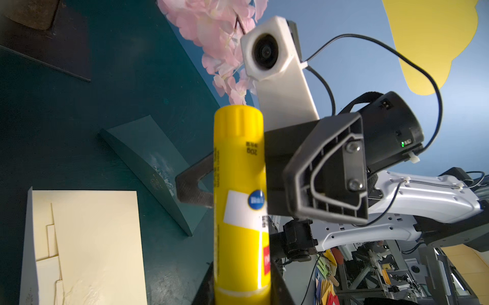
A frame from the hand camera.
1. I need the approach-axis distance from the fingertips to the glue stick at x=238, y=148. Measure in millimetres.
8 millimeters
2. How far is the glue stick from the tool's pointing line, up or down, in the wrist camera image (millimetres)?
up: 59 millimeters
